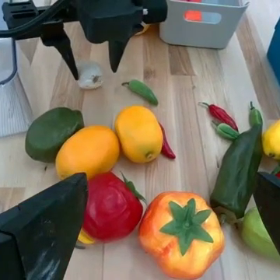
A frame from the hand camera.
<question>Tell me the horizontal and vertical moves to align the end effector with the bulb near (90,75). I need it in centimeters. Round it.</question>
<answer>left by 9, up by 2</answer>
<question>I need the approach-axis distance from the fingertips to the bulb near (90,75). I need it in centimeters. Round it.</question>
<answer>27</answer>
